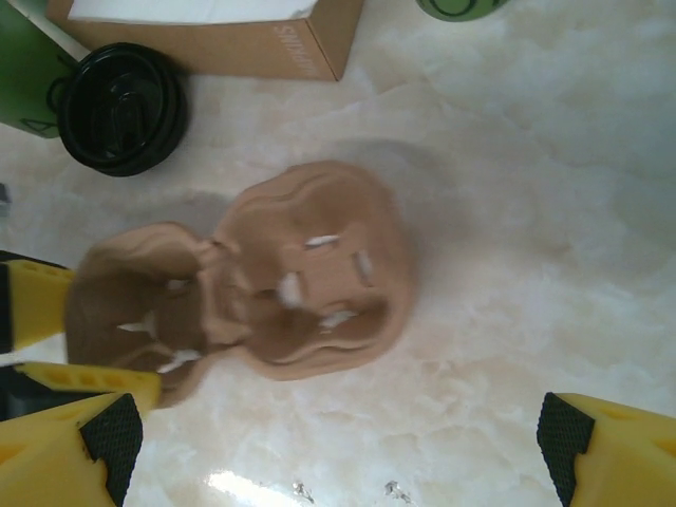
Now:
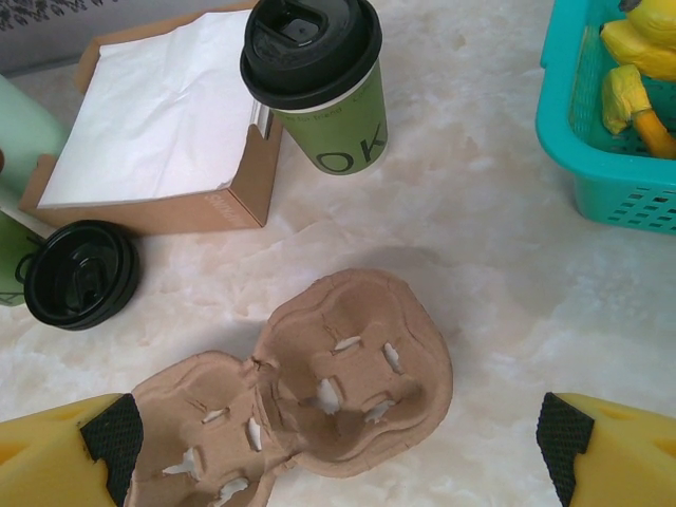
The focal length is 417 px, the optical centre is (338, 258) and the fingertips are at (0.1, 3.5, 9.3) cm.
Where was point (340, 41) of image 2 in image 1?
out of view
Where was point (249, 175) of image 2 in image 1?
[334, 5]
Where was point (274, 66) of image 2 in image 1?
out of view
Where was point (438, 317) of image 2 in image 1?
[544, 226]
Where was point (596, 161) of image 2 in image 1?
out of view
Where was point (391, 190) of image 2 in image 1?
[514, 53]
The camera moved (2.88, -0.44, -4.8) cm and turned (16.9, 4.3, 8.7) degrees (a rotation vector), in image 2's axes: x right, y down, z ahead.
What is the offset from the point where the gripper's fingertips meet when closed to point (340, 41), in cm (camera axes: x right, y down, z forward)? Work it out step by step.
Match in image 1: out of view, so can't triangulate
Depth by eye ≈ 22.4 cm
Right of the camera = (x - centre x) * depth / focal length = (340 - 338) * 22.4 / 417 = 0.1 cm
Down from the camera = (y - centre y) * depth / focal length = (41 - 258) * 22.4 / 417 = -11.7 cm
Offset = (right, down, depth) - fingertips = (0.1, -11.7, 22.4) - (0.1, 3.5, 9.3) = (0.0, -15.2, 13.1) cm
Is that point where the fingertips would close? no
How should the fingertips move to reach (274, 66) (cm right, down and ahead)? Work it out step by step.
Match in image 1: out of view, so can't triangulate
Depth by eye ≈ 23.3 cm
Right of the camera = (x - centre x) * depth / focal length = (274 - 338) * 23.3 / 417 = -3.6 cm
Down from the camera = (y - centre y) * depth / focal length = (66 - 258) * 23.3 / 417 = -10.7 cm
Offset = (right, down, depth) - fingertips = (-3.6, -10.7, 23.3) - (0.1, 3.5, 9.3) = (-3.7, -14.2, 14.0) cm
Is that point where the fingertips would close? no
